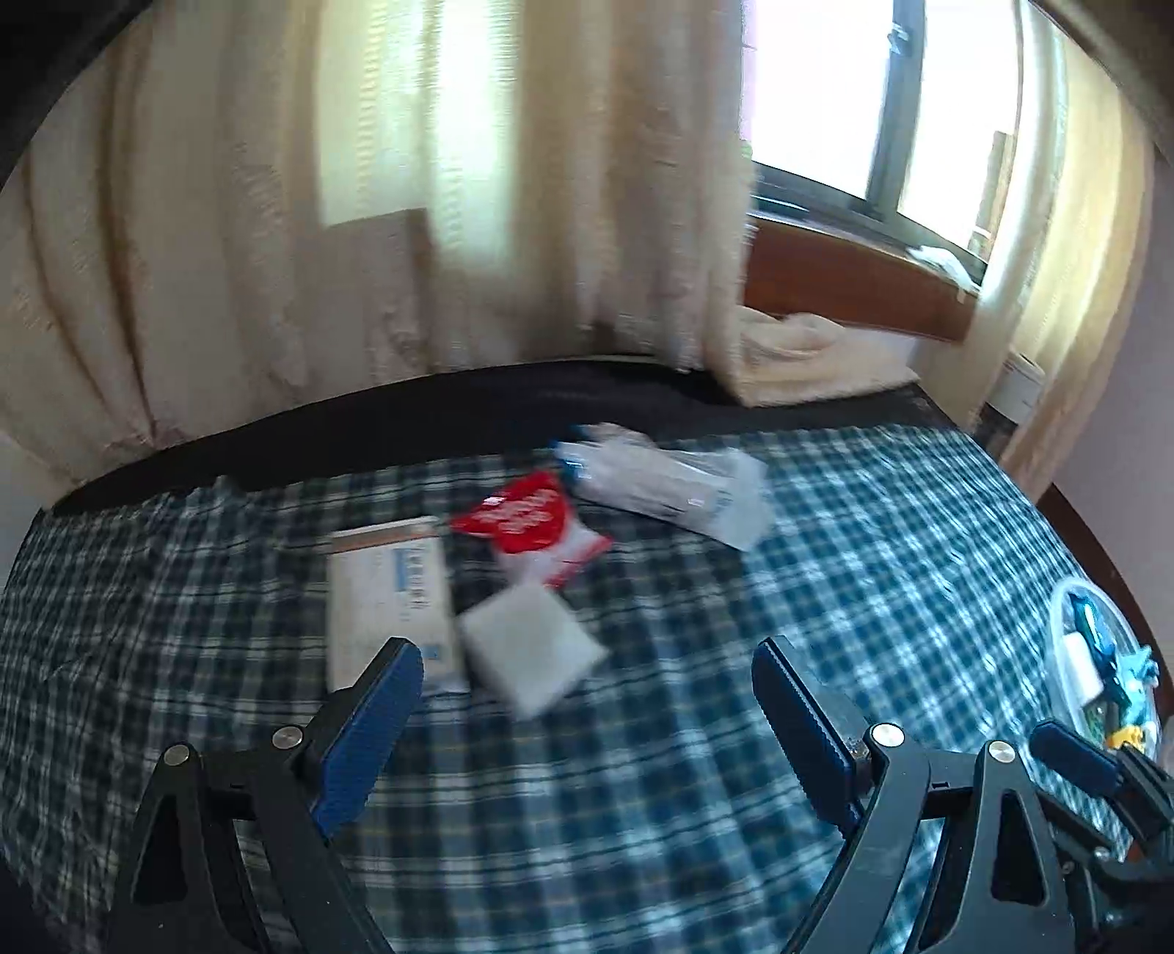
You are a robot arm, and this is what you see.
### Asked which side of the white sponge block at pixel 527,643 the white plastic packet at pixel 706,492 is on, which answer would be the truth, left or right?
Right

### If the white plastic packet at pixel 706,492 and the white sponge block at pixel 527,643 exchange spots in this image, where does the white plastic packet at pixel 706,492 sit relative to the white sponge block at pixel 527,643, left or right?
Left

